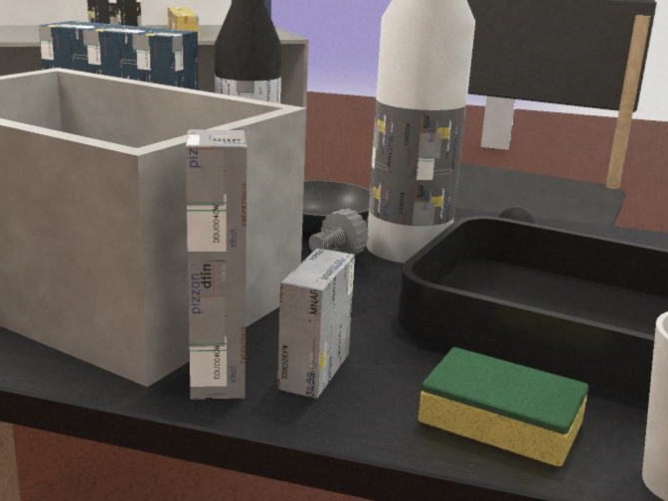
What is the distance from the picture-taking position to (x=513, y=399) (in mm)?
530

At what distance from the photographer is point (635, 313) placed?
728 millimetres

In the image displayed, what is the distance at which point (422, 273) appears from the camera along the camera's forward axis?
2.373ft

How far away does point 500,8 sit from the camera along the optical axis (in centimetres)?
177.9

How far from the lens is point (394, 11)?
755 millimetres

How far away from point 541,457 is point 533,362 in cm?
12.4

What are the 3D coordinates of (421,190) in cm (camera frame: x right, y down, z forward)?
(8.5, -5.8, 79.3)

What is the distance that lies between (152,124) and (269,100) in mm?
201

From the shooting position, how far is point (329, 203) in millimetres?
953

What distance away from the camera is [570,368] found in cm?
61.8

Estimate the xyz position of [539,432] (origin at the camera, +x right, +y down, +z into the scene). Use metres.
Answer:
(0.127, 0.113, 0.512)

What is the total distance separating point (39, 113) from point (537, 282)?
0.511 meters

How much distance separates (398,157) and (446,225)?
0.089 meters

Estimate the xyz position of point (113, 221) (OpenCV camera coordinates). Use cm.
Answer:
(-14.9, -2.0, 54.4)

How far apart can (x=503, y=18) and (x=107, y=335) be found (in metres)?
1.428

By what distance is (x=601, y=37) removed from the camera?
1.714 meters

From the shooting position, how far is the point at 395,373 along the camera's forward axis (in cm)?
61.4
